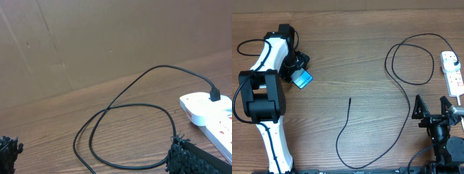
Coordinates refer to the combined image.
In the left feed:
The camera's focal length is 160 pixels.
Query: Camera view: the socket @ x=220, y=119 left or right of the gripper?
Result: right
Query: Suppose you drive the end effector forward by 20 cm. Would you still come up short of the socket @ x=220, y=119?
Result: nope
